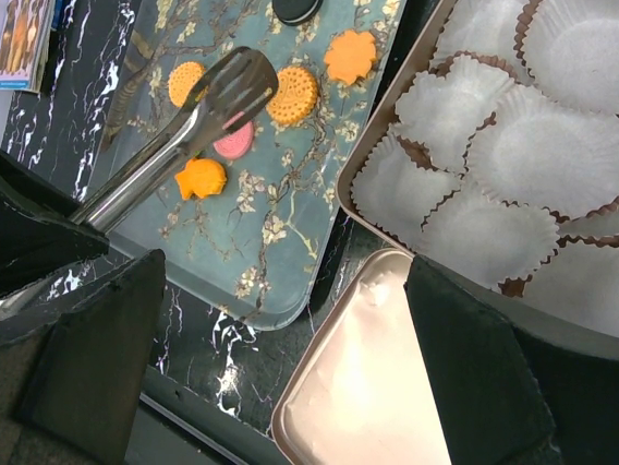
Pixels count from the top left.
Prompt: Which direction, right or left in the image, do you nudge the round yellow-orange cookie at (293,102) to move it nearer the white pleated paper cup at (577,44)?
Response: right

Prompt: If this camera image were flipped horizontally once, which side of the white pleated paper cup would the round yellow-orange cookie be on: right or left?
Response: right

